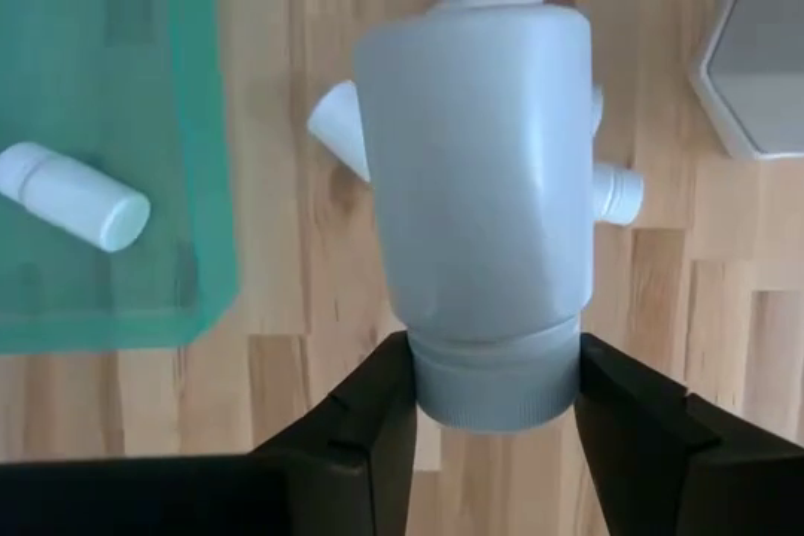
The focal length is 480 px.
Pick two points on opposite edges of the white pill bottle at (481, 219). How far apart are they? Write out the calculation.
Actual size ≈ 3.8 cm
Edge pixels: (378, 225), (593, 213)
Apparent size = √((593 - 378)² + (225 - 213)²) = 215 px
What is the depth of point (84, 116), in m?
0.30
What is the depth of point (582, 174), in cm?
8.2
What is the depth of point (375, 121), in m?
0.08
